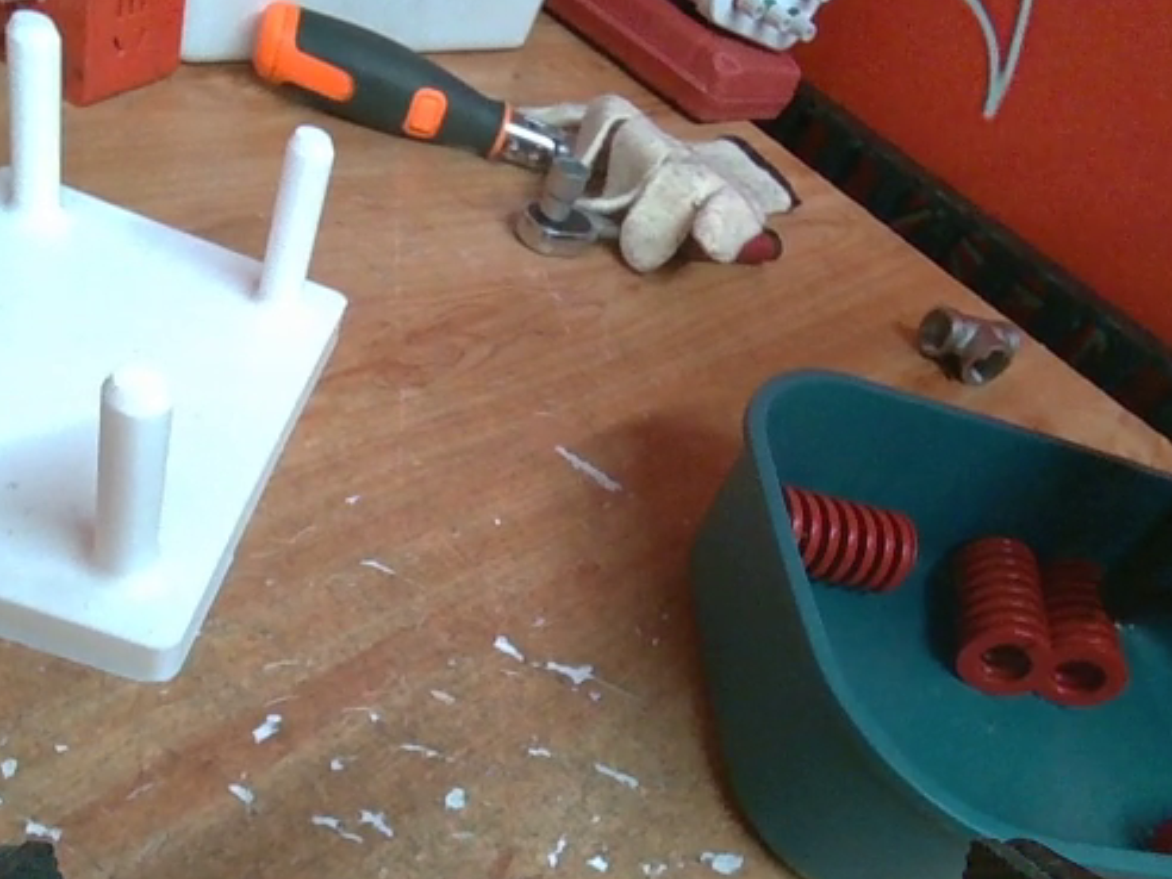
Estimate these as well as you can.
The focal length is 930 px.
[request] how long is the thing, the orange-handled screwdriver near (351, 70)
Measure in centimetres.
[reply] about 15.0 centimetres
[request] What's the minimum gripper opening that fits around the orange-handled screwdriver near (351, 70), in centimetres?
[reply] about 3.5 centimetres
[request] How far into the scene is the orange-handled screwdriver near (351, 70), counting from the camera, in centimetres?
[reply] about 40.9 centimetres
